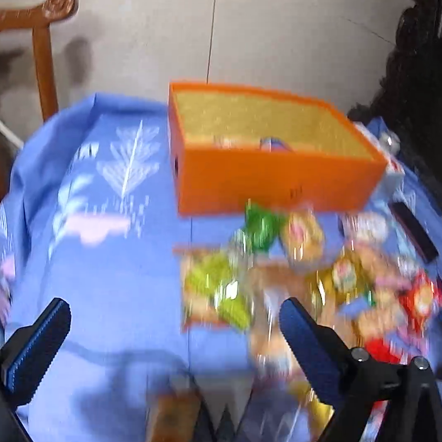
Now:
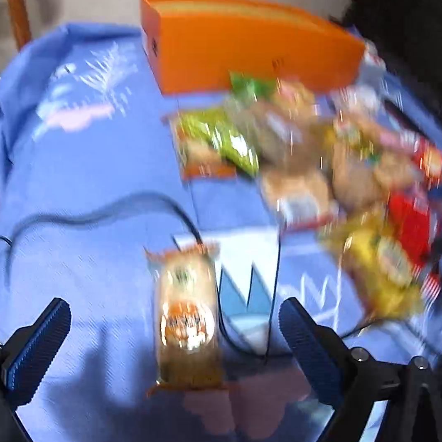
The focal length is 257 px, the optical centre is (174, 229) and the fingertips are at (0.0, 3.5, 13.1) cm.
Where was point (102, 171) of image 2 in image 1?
[114, 303]
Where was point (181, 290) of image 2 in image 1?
[168, 428]
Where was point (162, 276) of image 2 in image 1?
[155, 412]
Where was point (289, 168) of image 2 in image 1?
[275, 330]
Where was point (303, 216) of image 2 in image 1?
[277, 369]
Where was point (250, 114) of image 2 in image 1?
[250, 288]
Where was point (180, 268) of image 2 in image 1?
[170, 412]
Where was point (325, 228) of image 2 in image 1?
[294, 380]
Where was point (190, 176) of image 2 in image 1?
[190, 323]
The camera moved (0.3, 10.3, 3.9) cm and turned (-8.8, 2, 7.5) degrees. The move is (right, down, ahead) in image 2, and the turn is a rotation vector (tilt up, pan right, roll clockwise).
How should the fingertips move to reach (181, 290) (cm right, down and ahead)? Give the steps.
Same point in image 1: (168, 428)
Lens distortion: too large to triangulate
Depth ≈ 15.5 cm
Right of the camera = (x - centre x) × depth / focal length = (181 - 174) × 15.5 / 257 = 0.4 cm
Down from the camera = (y - centre y) × depth / focal length = (290 - 229) × 15.5 / 257 = 3.7 cm
From the fingertips = (right, down, depth) - fingertips = (0.4, 3.7, 15.5) - (0.0, 3.5, 13.1) = (0.4, 0.2, 2.4) cm
Would the fingertips close on that exact spot? no
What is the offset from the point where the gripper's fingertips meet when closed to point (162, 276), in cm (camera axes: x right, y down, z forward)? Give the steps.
Same point in image 1: (155, 412)
Lens distortion: too large to triangulate
Depth ≈ 16.4 cm
Right of the camera = (x - centre x) × depth / focal length = (162 - 174) × 16.4 / 257 = -0.8 cm
Down from the camera = (y - centre y) × depth / focal length = (276 - 229) × 16.4 / 257 = 3.0 cm
From the fingertips = (right, down, depth) - fingertips = (-0.8, 3.0, 16.4) - (0.0, 3.5, 13.1) = (-0.8, -0.5, 3.3) cm
Would the fingertips close on that exact spot? no
